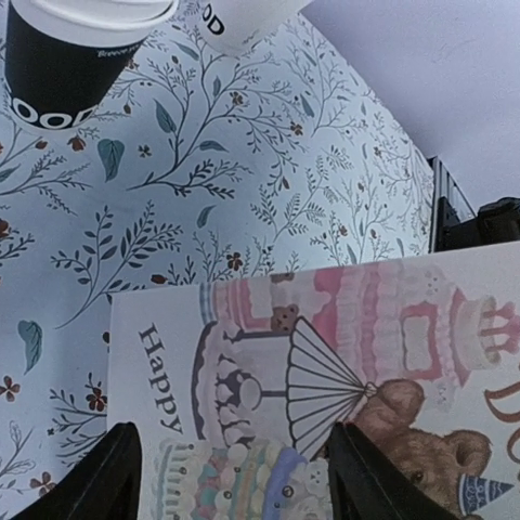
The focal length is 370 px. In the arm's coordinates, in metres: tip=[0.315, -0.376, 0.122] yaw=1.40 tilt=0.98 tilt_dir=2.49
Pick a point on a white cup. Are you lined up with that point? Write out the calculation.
White cup: at (233, 26)
Going straight down, the gripper lands at: (113, 413)
Offset right in the image: about 0.053 m
Offset up in the image: about 0.327 m
Image right, in the arm's axes = (cos(yaw), sin(yaw)) = (cos(1.40), sin(1.40)) = (0.170, 0.985)
Image up, in the arm's axes = (-sin(yaw), cos(yaw)) = (-0.985, 0.170)
Move = offset right * image right + offset up * image up = 0.053 * (0.170, 0.985) + 0.327 * (-0.985, 0.170) = (-0.313, 0.108) m
Goal = tip + move = (0.315, -0.376) + (-0.313, 0.108) = (0.002, -0.268) m
Distance to move = sqrt((-0.313)^2 + 0.108^2) = 0.331 m
Lined up (within 0.02 m)? 0.331 >= 0.02, so no
